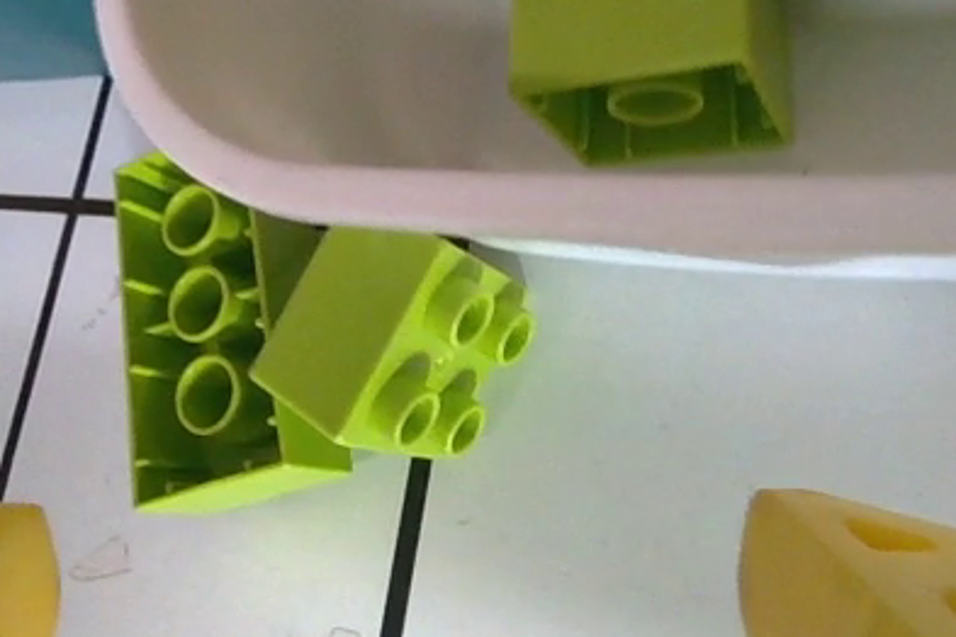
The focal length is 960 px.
- Which side edge of the image is the lime green lego at <650, 47> not nearer to than the glossy lime brick at <385, 346>, left or right?
- Left
- If the camera panned left, would the lime green lego at <650, 47>'s distance from the centre of the view grow?
- Yes
